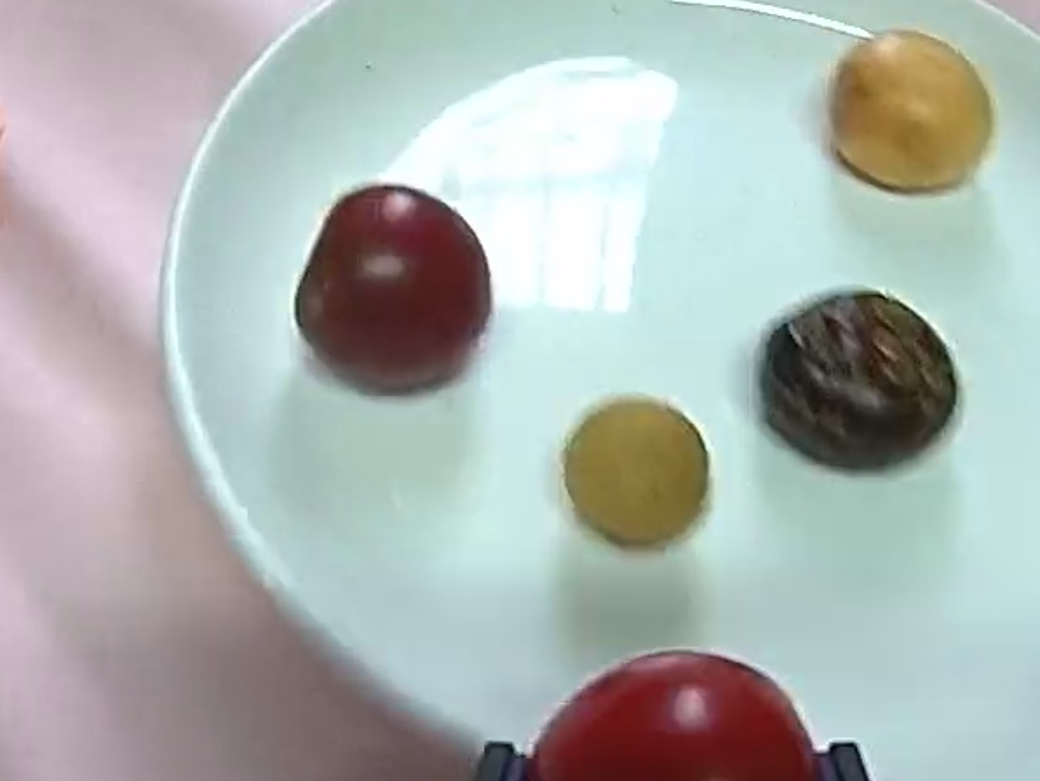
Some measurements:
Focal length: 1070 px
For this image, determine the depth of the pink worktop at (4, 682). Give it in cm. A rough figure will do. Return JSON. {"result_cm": 18}
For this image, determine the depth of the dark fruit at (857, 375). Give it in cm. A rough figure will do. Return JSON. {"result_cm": 22}
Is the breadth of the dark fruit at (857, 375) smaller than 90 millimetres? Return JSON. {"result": true}
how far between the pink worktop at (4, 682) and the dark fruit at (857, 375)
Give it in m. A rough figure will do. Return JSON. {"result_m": 0.18}
